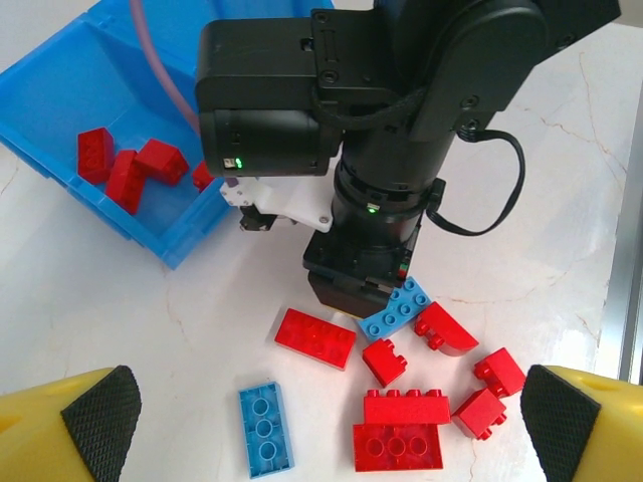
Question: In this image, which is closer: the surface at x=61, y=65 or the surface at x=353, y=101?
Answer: That would be the surface at x=353, y=101.

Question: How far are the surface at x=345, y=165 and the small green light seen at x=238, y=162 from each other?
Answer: Approximately 62 millimetres.

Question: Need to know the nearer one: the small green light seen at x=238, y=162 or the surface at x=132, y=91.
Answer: Should be the small green light seen at x=238, y=162.

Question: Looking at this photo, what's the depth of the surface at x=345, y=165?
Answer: 216 millimetres, roughly.

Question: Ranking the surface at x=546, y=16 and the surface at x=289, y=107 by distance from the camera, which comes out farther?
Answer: Probably the surface at x=289, y=107.

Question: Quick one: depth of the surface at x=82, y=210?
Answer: Close to 436 millimetres.

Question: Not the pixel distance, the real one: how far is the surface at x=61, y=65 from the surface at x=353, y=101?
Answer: I get 398 millimetres.

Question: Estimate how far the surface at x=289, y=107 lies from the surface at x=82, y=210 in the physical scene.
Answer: Just about 370 millimetres.

